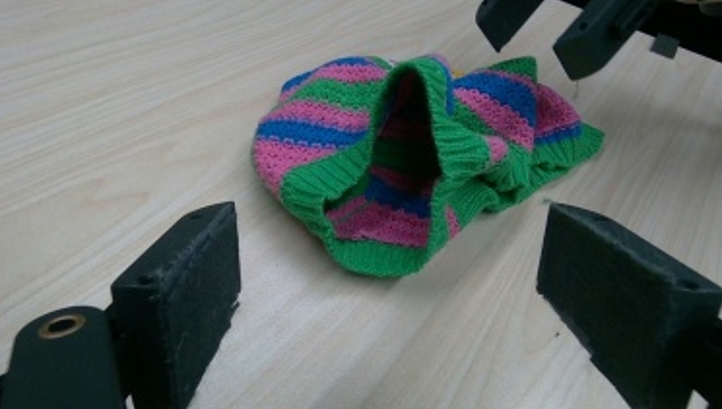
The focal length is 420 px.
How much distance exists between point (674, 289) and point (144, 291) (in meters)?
0.081

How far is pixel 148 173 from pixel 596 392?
0.701ft

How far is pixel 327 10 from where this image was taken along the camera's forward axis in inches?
13.58

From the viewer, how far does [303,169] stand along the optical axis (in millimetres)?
177

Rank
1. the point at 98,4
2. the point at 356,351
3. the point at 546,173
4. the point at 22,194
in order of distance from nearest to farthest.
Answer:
1. the point at 356,351
2. the point at 22,194
3. the point at 546,173
4. the point at 98,4

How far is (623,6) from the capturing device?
0.534 ft

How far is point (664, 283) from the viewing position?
0.066 meters

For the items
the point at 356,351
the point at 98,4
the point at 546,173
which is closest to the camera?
the point at 356,351

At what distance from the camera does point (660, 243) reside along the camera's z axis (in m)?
0.220

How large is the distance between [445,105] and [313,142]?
0.062 m

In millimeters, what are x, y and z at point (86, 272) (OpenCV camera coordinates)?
(-107, 26, 161)

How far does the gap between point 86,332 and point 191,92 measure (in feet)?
0.692

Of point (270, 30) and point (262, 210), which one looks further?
point (270, 30)

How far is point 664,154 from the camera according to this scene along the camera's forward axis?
0.276 metres

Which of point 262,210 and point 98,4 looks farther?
point 98,4

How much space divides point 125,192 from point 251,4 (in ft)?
0.691

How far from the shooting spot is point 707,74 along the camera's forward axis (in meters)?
0.370

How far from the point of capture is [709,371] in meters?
0.064

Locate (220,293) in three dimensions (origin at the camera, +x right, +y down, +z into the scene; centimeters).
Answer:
(-3.0, 1.9, 8.8)

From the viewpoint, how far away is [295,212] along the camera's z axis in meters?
0.171

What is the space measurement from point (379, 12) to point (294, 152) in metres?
0.224

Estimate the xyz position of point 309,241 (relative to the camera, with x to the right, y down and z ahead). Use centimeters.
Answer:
(-2.3, 1.6, 18.8)

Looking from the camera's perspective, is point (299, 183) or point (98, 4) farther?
point (98, 4)
